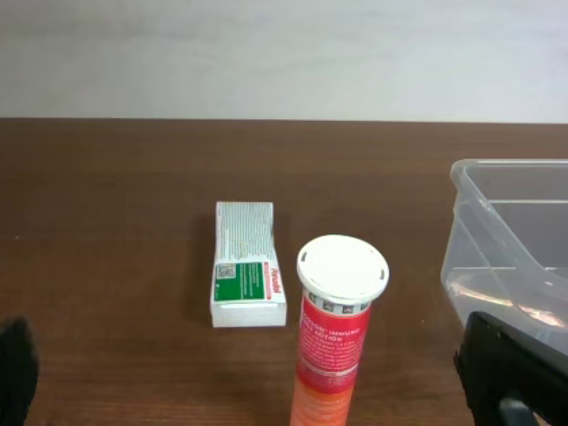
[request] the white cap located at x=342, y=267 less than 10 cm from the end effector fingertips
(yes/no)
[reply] Yes
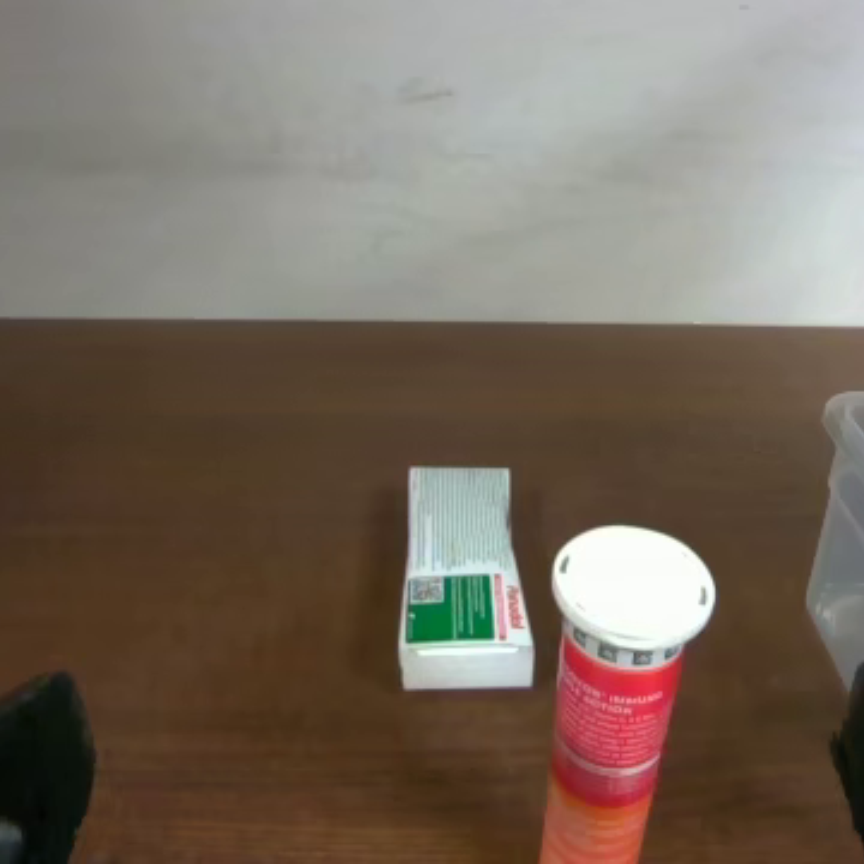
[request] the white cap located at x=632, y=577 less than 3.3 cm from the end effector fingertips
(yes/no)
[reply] No
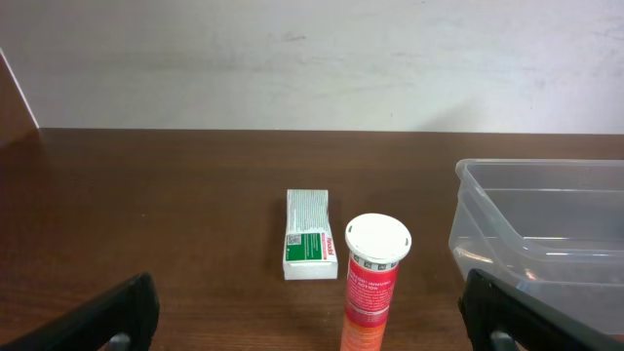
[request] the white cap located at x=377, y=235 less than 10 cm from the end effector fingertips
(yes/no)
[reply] Yes
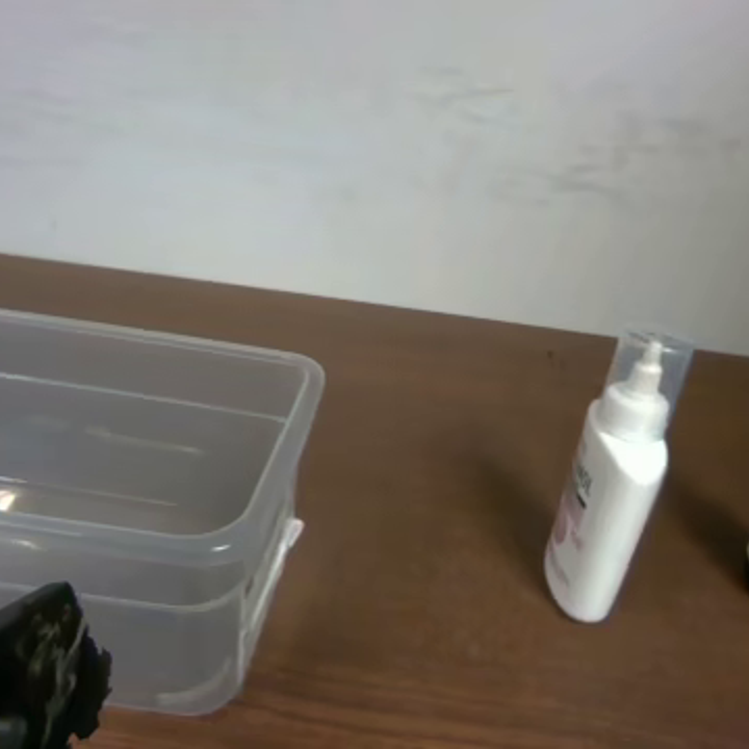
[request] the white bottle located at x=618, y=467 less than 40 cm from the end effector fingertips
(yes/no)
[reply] Yes
